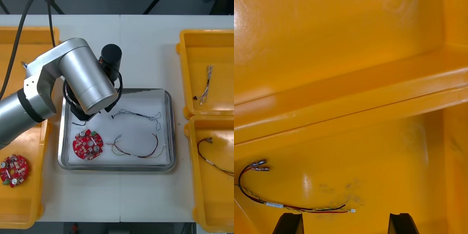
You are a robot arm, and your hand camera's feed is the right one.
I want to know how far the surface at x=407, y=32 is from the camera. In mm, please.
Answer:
196
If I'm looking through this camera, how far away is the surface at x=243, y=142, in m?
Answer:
0.161
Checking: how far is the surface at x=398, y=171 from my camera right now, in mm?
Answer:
264
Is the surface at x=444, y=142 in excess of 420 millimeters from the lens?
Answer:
No.
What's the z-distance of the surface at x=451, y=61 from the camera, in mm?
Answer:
169
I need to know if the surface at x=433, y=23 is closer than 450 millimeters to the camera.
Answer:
Yes.
